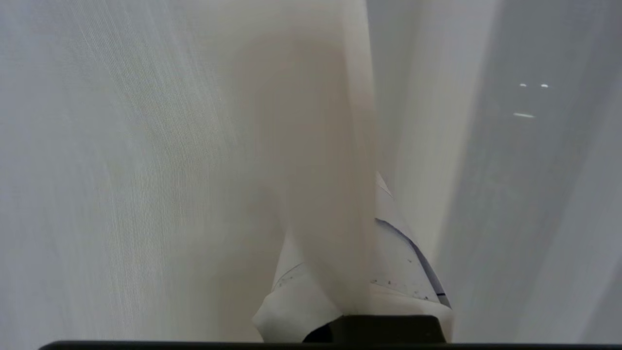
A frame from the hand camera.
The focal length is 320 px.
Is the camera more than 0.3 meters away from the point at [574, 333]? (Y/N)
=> Y.
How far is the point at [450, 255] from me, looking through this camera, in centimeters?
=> 32.6 centimeters.
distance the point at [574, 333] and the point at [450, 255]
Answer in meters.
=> 0.243 meters.
